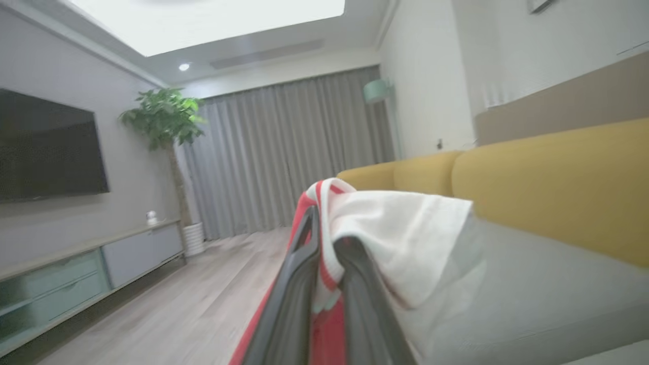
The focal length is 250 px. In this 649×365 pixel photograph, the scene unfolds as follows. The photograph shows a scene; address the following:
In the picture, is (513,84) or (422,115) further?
(422,115)

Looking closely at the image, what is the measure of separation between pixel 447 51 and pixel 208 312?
7.797 ft

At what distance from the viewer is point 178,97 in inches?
109.25

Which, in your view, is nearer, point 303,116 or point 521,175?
point 521,175

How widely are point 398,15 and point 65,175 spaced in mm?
3236

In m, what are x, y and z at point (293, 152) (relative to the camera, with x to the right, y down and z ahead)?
(-0.435, -0.592, 3.560)

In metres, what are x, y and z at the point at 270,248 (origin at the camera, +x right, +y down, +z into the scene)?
(-0.572, 0.585, 2.645)

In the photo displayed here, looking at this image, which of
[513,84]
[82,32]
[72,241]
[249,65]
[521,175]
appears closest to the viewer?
[521,175]

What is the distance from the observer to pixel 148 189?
2615 millimetres

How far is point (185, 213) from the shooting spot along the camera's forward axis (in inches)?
117.09

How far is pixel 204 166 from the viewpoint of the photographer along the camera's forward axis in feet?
11.649

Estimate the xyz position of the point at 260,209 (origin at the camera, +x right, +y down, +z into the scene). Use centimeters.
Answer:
(-93.2, 23.3, 362.9)

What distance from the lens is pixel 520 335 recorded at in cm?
43.9

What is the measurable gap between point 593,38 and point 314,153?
113.50 inches

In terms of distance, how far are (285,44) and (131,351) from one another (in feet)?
10.717

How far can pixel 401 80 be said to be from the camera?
9.171 feet

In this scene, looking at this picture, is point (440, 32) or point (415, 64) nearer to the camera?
point (440, 32)

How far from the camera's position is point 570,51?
1.158m

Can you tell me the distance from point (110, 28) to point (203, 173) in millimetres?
1869

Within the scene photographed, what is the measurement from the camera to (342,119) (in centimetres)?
353.2

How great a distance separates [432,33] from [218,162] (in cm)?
298.3

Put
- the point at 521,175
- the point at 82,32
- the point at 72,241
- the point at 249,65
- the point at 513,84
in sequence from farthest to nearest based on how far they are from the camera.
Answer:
the point at 249,65
the point at 82,32
the point at 72,241
the point at 513,84
the point at 521,175

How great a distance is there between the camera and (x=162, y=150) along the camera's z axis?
9.790 ft
